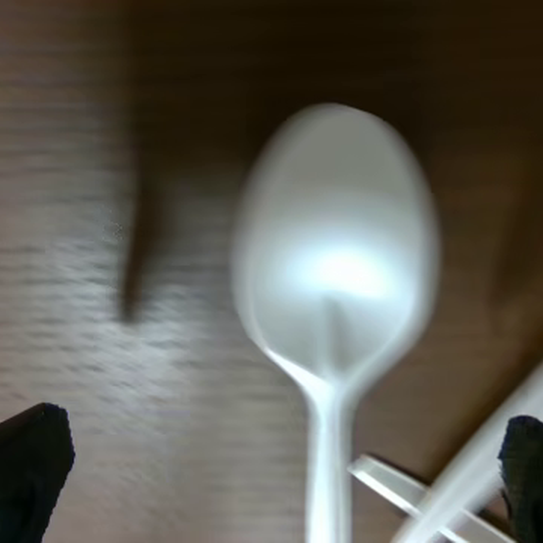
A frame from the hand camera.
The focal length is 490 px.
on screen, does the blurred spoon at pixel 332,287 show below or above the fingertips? Above.
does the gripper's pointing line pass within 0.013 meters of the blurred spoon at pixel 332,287 No.
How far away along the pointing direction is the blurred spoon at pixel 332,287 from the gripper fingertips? 0.9 inches.
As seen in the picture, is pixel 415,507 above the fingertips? No.
